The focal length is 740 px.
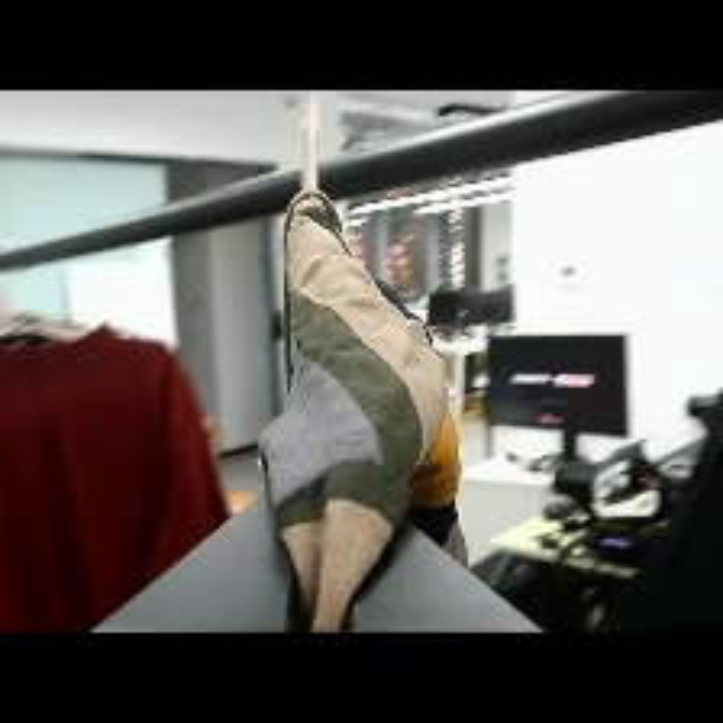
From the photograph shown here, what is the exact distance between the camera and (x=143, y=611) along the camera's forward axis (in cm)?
14.1

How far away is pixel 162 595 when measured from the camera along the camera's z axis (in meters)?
0.147
